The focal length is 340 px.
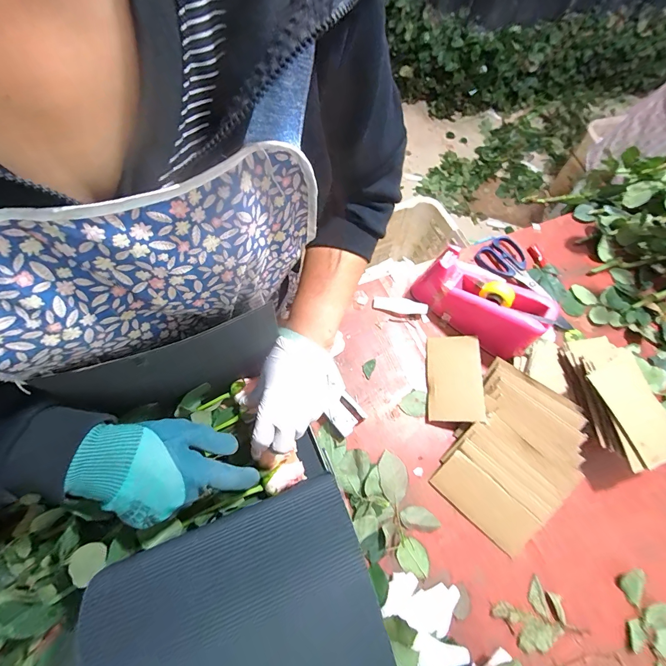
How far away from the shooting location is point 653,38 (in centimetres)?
167.0

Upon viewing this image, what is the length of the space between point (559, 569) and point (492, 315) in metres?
0.355

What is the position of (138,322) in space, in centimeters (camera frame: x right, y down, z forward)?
(-16.5, -0.9, 28.7)

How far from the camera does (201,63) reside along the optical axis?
0.177 metres

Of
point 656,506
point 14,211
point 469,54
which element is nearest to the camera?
point 14,211

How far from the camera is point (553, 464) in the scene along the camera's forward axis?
469 millimetres

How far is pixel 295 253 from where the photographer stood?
1.104ft

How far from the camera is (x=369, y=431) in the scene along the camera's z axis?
0.508 m

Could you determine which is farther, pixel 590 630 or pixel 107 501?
pixel 590 630

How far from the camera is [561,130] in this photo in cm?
187.8

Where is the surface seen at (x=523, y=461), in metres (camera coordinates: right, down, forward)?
(0.265, 0.178, 0.470)

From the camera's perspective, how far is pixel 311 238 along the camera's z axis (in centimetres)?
35.0

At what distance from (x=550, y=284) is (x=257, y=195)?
1.934 ft

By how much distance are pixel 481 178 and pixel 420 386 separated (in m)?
1.646

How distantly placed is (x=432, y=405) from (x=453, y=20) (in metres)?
2.027

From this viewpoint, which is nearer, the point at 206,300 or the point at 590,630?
the point at 206,300

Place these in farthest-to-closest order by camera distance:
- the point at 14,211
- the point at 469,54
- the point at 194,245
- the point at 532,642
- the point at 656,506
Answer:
the point at 469,54 → the point at 656,506 → the point at 532,642 → the point at 194,245 → the point at 14,211

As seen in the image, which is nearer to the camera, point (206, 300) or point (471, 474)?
point (206, 300)

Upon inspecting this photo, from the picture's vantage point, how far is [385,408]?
52.4 cm

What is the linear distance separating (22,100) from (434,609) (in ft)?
1.830

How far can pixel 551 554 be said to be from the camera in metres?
0.463

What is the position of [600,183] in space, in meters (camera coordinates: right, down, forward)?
(1.230, -0.688, 1.558)

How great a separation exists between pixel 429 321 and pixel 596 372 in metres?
0.245
